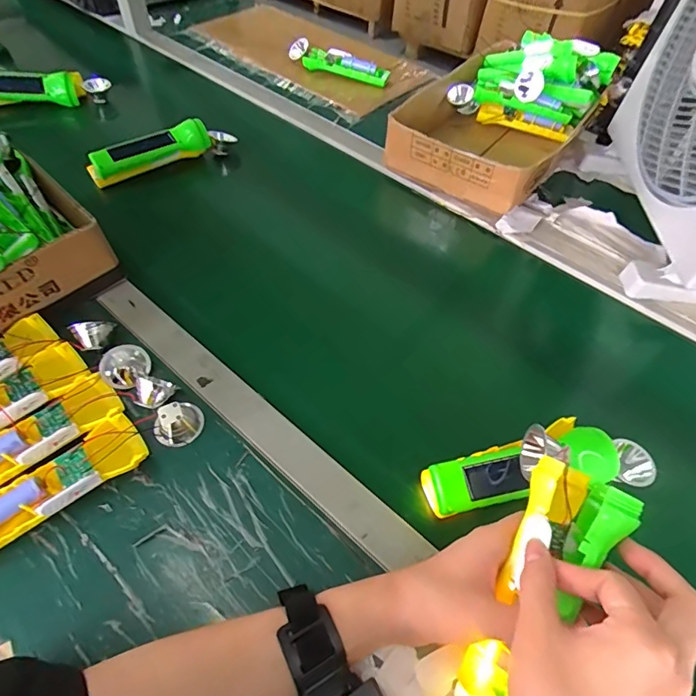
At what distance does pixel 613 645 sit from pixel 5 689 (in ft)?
1.06

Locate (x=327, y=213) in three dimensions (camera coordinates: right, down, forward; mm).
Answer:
(-55, -355, 1183)

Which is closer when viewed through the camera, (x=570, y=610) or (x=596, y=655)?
(x=596, y=655)

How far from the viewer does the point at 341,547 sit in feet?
1.22

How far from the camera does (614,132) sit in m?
0.71

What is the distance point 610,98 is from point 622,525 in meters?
0.77

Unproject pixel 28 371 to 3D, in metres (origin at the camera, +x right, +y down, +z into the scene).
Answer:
(-0.293, 0.022, 0.411)

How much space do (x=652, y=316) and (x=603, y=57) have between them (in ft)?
1.51

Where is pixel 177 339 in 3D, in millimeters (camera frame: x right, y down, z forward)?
(-187, -9, 491)

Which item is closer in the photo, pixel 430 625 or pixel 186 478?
pixel 430 625

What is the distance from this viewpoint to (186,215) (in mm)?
814

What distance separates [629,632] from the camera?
0.715ft

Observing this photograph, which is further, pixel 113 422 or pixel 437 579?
pixel 113 422

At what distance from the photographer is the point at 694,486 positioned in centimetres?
83.4

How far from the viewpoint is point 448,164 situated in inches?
24.39

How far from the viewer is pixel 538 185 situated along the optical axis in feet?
2.26

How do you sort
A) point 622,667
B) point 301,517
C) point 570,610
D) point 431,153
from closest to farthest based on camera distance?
point 622,667 < point 570,610 < point 301,517 < point 431,153

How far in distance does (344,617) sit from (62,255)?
1.325 ft

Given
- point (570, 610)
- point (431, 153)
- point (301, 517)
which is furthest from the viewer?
point (431, 153)

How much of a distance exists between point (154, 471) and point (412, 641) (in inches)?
9.89

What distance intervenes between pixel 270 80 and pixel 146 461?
0.74 m

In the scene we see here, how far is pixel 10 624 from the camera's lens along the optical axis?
32.7cm

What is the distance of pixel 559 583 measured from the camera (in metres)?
0.27
